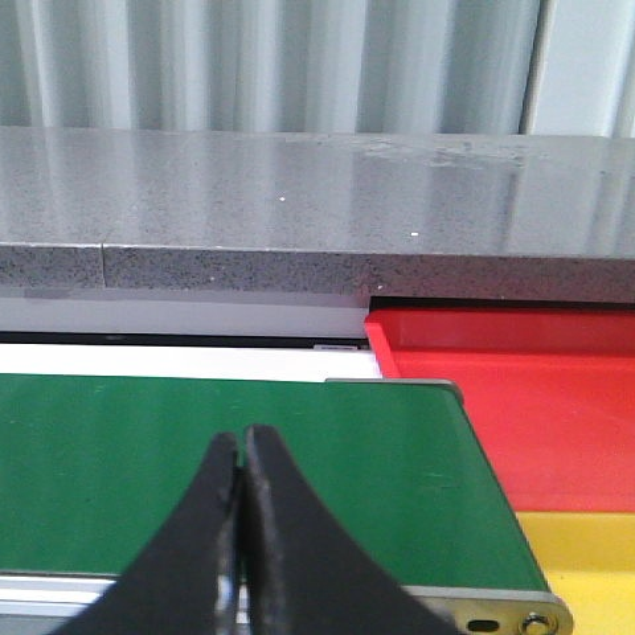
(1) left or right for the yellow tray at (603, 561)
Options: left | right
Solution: right
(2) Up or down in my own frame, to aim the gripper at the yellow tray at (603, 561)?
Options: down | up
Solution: down
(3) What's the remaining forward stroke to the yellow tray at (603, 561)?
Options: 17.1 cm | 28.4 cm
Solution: 17.1 cm
